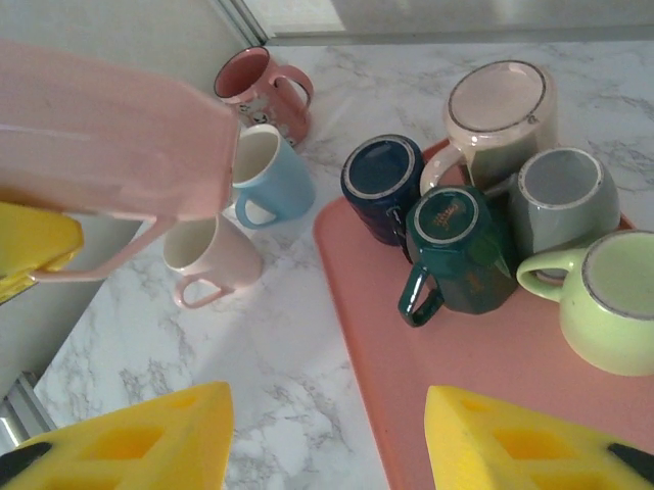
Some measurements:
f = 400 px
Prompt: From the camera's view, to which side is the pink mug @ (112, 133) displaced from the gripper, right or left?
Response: left

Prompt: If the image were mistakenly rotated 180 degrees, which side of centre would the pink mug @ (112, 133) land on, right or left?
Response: right

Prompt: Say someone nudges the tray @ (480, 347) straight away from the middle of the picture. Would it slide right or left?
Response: right

